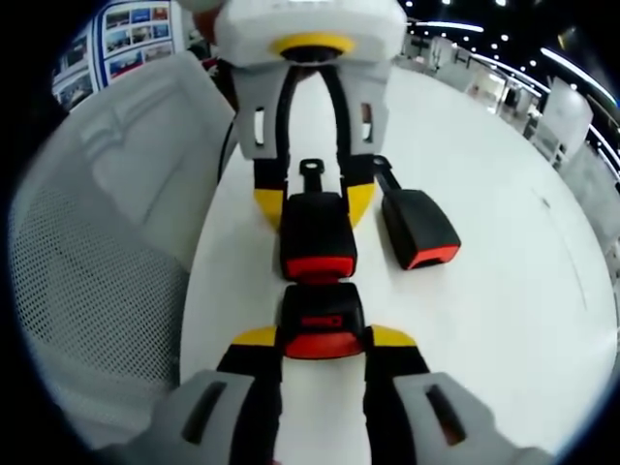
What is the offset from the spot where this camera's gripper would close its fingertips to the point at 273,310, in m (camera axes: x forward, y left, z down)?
(0.012, 0.035, -0.009)

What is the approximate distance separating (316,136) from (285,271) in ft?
0.749

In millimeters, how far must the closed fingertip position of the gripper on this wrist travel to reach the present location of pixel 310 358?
23

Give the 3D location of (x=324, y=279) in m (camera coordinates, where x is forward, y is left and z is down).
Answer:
(0.135, -0.005, 0.028)

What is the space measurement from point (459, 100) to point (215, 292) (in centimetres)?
114.2

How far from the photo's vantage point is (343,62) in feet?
0.270

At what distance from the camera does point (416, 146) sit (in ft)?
0.898

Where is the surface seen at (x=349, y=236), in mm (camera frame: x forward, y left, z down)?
(138, -22, 0)

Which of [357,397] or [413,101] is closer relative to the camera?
[357,397]

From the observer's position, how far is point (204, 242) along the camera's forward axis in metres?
0.170

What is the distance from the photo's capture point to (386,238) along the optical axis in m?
0.173

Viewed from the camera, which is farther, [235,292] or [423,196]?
[423,196]

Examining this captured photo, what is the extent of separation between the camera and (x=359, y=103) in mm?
102

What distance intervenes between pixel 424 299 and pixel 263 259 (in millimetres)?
133

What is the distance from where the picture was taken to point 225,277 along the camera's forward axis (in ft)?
0.497

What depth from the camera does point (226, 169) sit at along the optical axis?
237 mm

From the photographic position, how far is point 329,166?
0.234m

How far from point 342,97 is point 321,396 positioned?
187 millimetres

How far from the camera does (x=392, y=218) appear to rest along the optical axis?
0.161 metres

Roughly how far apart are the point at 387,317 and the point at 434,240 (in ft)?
0.216

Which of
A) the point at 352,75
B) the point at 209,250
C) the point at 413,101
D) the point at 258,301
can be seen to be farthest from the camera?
the point at 413,101

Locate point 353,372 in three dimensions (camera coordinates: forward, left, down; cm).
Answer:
(11.2, -2.4, 8.9)

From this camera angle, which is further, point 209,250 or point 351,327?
point 209,250

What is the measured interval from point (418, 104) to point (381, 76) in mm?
518

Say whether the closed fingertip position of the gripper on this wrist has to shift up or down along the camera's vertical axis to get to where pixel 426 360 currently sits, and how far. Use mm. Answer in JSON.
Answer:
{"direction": "down", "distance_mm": 27}

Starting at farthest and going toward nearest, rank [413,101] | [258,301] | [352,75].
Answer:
[413,101], [258,301], [352,75]

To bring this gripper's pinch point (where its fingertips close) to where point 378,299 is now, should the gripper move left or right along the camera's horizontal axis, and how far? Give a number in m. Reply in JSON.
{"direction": "right", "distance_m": 0.041}
